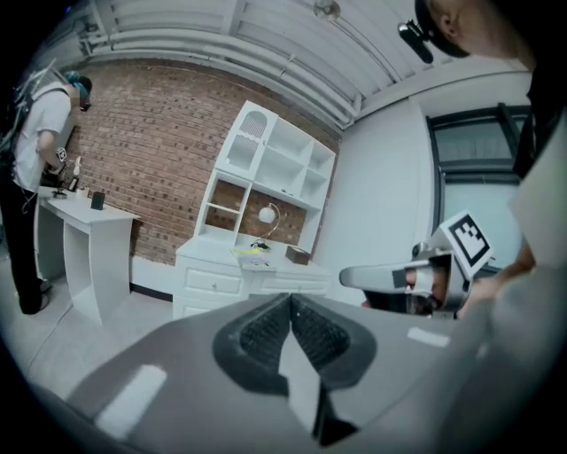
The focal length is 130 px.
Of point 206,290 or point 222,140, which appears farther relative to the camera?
point 222,140

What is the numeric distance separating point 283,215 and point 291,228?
186mm

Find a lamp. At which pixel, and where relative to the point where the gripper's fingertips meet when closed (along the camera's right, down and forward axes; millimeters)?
(264,217), offset (-184, -123, 943)

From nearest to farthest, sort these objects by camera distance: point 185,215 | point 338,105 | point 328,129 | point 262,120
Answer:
point 262,120 → point 185,215 → point 338,105 → point 328,129

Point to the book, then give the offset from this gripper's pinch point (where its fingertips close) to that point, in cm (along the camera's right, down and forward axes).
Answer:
(252, 258), offset (-19.9, 12.9, 62.3)

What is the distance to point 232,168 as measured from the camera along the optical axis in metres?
0.875

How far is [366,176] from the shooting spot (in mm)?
1287

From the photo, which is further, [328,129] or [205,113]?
[328,129]

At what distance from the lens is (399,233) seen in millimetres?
897

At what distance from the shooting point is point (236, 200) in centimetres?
120.9

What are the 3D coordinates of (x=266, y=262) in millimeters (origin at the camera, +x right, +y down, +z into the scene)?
(-113, 204, 725)

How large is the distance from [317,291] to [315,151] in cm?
131.7

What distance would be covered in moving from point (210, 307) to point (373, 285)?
768mm

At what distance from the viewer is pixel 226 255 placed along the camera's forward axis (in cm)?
69.4

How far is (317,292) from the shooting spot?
2.898 feet

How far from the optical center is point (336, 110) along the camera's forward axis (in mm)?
1258

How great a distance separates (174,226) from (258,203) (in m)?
0.814

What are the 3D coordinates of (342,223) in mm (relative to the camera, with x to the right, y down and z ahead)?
(630, -28, 1440)

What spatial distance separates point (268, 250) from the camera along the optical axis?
43.84 inches
